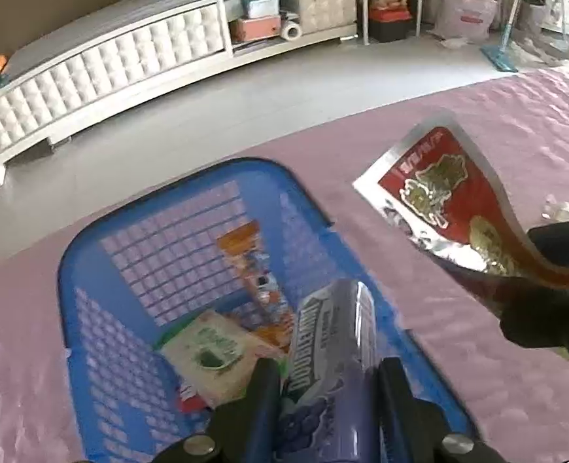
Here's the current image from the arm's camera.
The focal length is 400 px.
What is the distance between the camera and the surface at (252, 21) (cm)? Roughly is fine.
Seen from the camera, the surface at (252, 21) lies at a depth of 144 centimetres.
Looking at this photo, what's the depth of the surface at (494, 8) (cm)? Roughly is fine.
The camera is separated from the surface at (494, 8) by 147 centimetres.
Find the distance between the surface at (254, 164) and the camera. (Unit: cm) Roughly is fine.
The z-distance from the camera to the surface at (254, 164) is 28 centimetres.
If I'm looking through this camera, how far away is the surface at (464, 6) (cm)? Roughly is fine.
The depth of the surface at (464, 6) is 147 centimetres.
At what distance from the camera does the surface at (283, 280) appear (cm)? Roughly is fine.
From the lens, the surface at (283, 280) is about 33 centimetres away.
